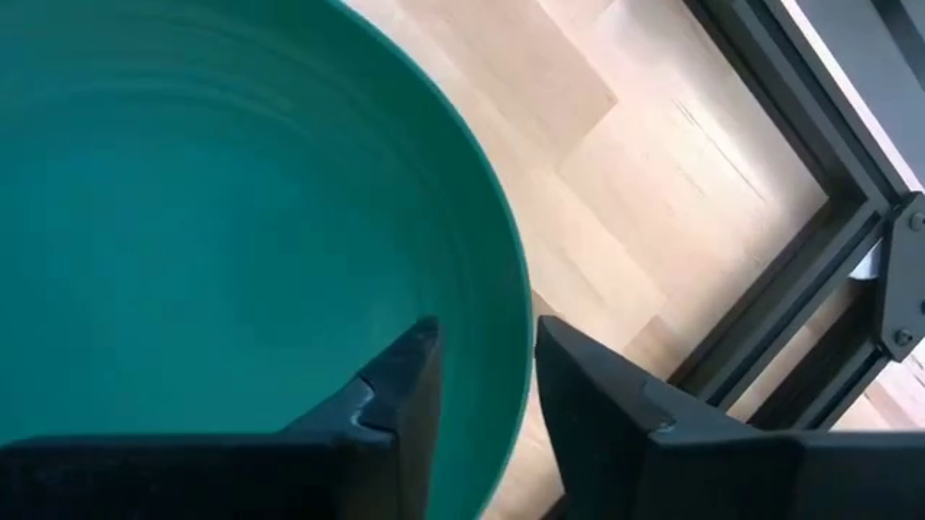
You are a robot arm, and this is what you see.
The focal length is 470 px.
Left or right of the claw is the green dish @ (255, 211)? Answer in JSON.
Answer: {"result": "left"}
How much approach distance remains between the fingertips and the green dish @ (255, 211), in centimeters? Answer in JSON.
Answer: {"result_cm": 7.1}
